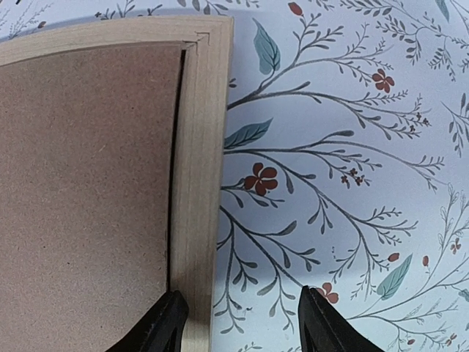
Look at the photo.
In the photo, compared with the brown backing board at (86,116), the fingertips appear lower.
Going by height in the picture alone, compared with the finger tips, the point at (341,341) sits lower.
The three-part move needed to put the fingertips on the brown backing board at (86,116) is 7 cm left, 7 cm up and 3 cm forward.
